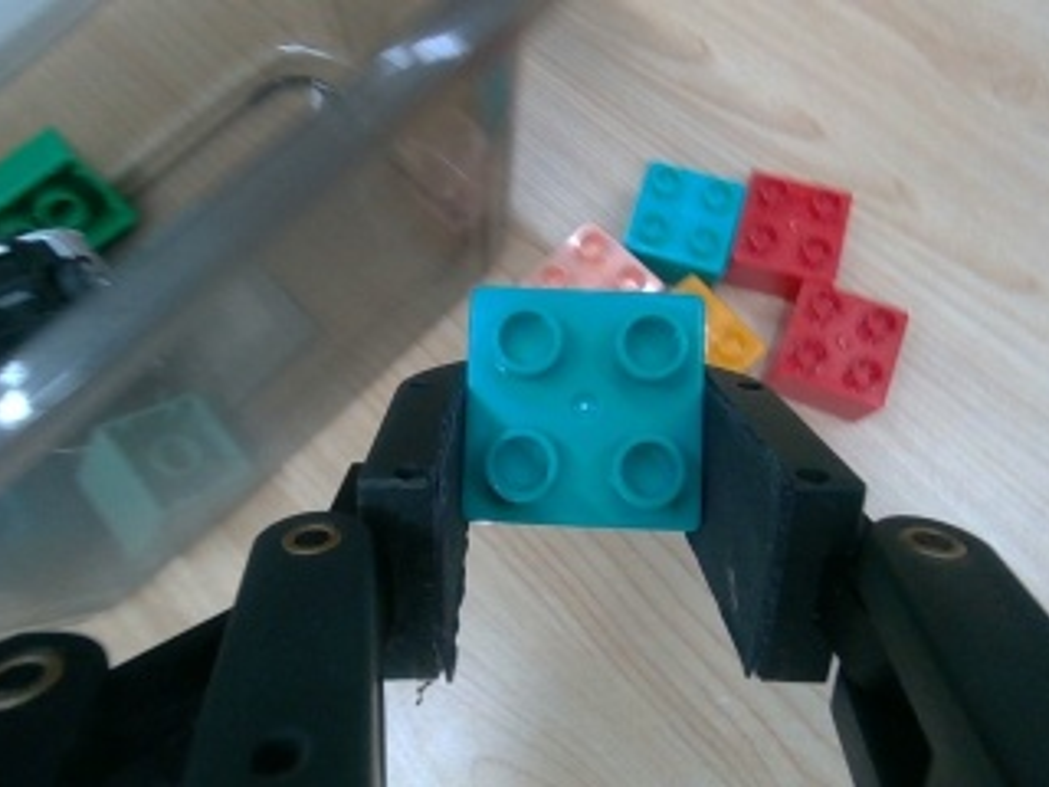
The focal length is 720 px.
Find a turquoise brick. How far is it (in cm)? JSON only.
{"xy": [581, 411], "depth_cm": 9.9}
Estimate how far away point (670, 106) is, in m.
0.252
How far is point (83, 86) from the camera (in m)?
0.271
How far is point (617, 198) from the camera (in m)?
0.244
